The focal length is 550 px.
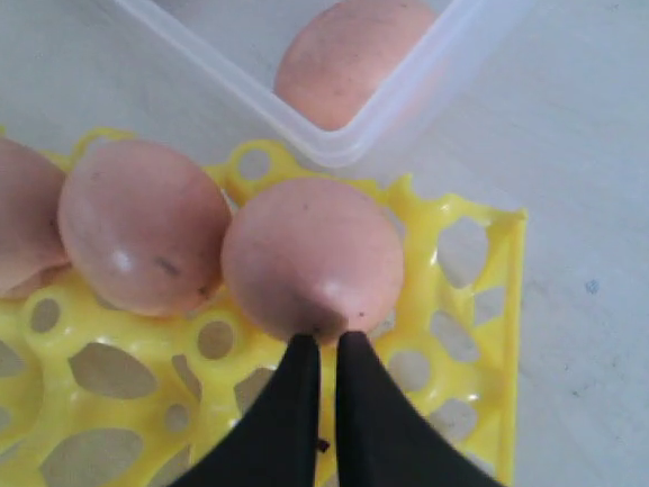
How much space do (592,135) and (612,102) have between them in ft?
0.047

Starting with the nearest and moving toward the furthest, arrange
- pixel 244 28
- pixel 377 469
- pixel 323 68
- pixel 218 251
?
1. pixel 377 469
2. pixel 218 251
3. pixel 323 68
4. pixel 244 28

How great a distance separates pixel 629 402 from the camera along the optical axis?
0.554 feet

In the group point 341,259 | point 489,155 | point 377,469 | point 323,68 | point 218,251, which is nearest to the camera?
point 377,469

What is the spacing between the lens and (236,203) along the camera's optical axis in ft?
0.521

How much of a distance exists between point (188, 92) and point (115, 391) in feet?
0.378

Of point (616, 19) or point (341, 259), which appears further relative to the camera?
point (616, 19)

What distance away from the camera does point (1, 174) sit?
0.141 meters

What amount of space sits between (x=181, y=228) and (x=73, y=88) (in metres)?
0.133

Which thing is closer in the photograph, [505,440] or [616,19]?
[505,440]

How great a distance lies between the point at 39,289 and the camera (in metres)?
0.152

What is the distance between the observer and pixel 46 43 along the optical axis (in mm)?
240

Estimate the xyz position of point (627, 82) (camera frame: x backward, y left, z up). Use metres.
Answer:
(-0.193, -0.106, 0.056)

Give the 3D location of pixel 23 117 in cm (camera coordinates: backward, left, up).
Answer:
(-23.1, 12.5, 5.2)

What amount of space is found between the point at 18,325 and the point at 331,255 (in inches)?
3.94

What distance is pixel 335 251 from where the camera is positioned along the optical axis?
0.120m

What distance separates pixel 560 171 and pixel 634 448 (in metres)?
0.089

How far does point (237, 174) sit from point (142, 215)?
0.124 ft

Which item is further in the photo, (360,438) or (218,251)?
(218,251)

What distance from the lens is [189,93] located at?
220mm

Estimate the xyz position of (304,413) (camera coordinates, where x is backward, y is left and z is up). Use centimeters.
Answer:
(-8.6, 0.3, -2.6)

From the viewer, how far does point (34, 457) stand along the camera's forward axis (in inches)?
5.73

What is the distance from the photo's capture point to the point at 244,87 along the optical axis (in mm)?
156
